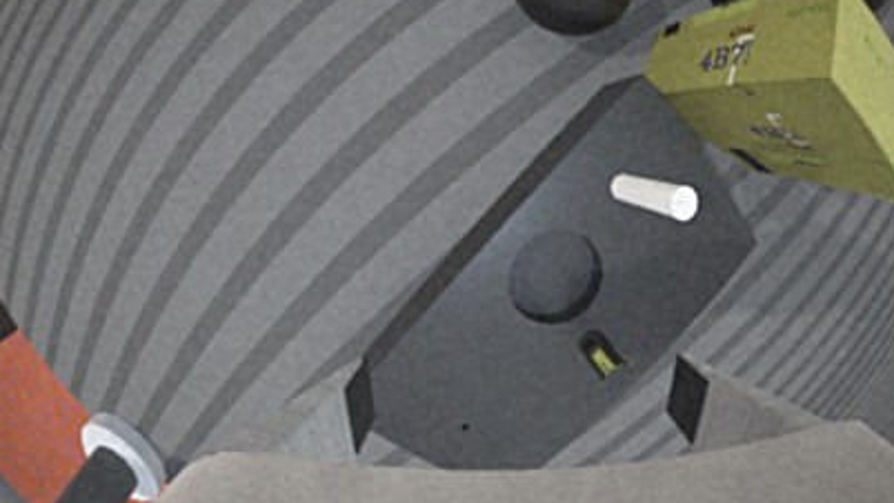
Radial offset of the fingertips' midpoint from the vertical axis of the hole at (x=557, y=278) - 32 millimetres
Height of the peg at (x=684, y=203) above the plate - 45 millimetres
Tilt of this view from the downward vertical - 15 deg
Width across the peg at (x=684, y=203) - 11 millimetres
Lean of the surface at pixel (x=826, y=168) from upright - 0 deg
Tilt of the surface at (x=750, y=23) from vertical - 0 deg
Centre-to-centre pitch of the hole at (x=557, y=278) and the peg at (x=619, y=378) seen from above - 39 millimetres
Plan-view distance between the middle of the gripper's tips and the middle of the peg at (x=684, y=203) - 75 millimetres
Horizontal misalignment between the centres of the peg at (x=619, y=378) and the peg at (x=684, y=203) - 75 millimetres
